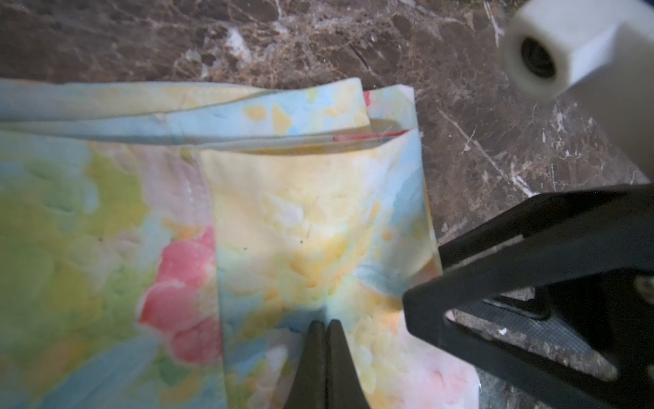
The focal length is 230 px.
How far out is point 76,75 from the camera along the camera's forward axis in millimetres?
79

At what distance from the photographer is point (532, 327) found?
0.355ft

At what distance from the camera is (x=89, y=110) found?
0.077 m

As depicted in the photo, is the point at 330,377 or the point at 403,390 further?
the point at 403,390

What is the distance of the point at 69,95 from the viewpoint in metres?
0.075

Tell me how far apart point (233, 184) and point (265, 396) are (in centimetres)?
7.0

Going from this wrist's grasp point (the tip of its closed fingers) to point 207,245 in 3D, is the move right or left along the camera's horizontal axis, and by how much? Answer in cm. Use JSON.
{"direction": "left", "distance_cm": 4.0}

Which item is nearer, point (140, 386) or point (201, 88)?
point (140, 386)

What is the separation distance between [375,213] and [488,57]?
195mm

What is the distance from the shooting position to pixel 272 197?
86 millimetres

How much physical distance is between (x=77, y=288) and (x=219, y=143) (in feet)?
0.190

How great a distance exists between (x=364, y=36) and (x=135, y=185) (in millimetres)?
139

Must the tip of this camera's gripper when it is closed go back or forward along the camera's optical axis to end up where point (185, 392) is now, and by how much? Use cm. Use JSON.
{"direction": "back", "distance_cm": 2.1}

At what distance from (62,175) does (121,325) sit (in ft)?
0.148

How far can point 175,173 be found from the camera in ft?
0.251

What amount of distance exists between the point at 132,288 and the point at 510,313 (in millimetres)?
157

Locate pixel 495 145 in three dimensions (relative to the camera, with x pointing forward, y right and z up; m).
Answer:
(0.186, 0.139, 0.045)

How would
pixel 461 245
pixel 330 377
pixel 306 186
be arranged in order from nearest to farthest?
pixel 330 377
pixel 306 186
pixel 461 245

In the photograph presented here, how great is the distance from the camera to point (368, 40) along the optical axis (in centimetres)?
13.9

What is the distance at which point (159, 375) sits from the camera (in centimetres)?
7.2

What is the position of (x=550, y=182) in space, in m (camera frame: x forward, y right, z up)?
(0.220, 0.218, 0.020)

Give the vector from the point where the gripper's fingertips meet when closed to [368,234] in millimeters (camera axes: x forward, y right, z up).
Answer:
(8, 20, 39)

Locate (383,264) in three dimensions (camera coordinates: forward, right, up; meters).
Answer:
(0.106, 0.027, -0.026)

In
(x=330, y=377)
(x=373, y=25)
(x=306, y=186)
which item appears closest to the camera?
(x=330, y=377)

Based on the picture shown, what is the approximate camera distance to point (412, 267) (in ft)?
0.366

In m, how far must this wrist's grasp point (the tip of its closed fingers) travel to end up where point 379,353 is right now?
0.028

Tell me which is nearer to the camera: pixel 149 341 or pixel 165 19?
pixel 149 341
